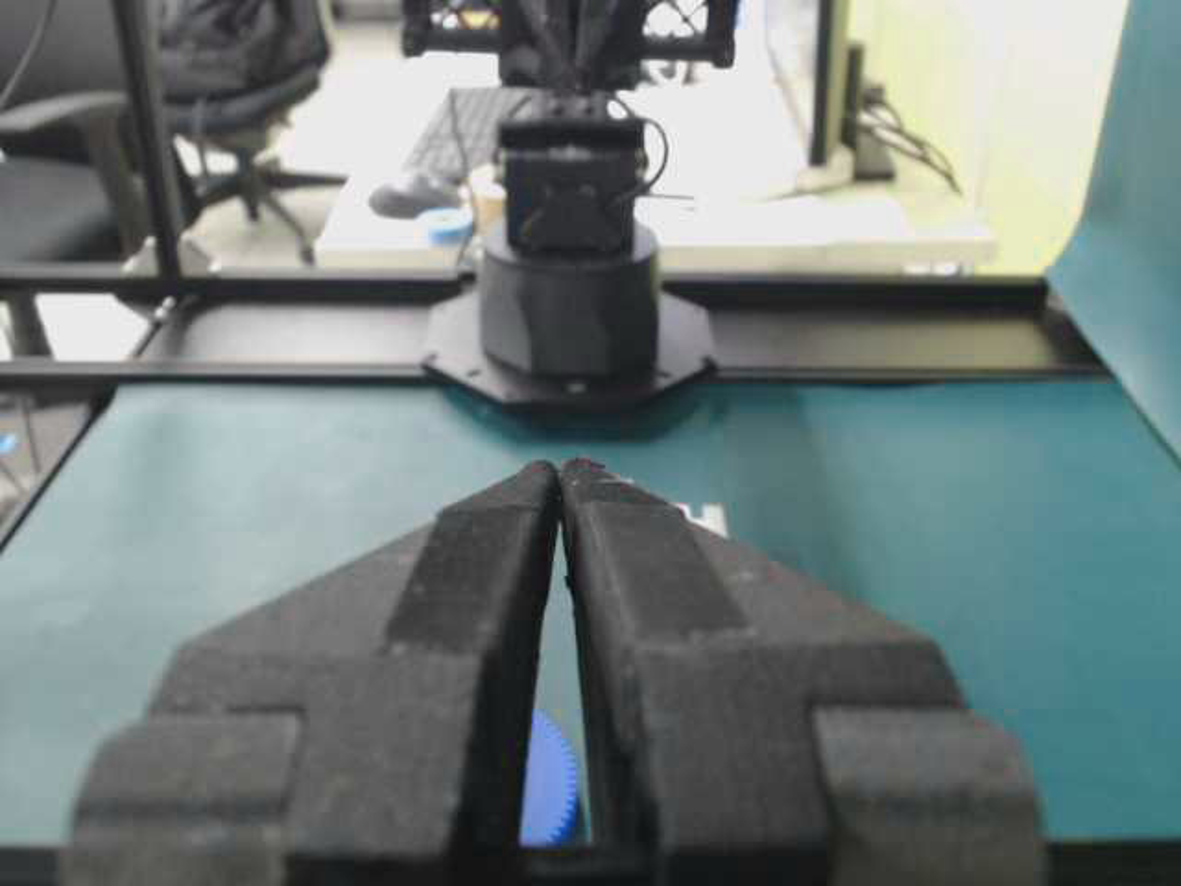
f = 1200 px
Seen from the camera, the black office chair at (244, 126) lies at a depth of 2.56 m.
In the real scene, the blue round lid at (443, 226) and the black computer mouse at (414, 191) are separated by 0.07 m, point to point.
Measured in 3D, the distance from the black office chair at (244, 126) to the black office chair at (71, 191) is 0.69 m.
